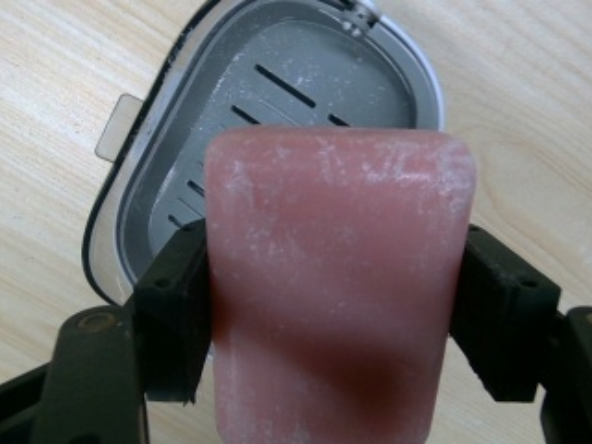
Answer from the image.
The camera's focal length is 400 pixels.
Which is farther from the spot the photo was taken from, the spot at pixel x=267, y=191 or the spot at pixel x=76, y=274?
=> The spot at pixel x=76, y=274.
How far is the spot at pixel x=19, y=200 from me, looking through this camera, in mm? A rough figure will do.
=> 188 mm.
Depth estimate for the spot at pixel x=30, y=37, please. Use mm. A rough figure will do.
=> 166 mm.
